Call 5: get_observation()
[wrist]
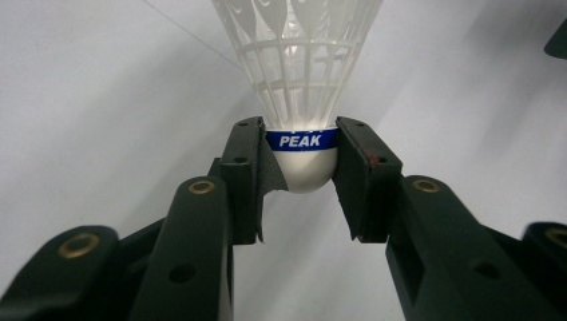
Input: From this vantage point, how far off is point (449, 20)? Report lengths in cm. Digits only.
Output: 18.3
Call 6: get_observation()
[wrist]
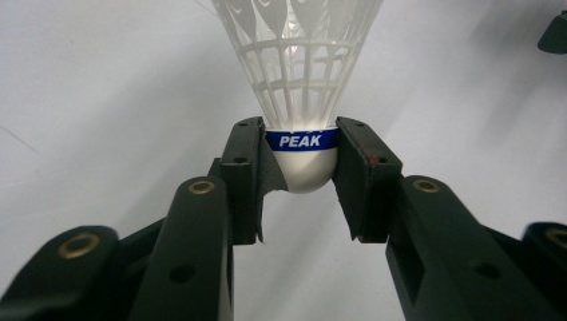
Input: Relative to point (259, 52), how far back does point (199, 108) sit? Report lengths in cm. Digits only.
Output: 8.8
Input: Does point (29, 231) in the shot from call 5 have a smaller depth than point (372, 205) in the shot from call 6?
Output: no
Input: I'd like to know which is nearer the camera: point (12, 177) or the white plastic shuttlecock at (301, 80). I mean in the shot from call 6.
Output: white plastic shuttlecock at (301, 80)
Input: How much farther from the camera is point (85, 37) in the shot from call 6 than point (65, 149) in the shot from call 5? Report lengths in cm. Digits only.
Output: 2.9
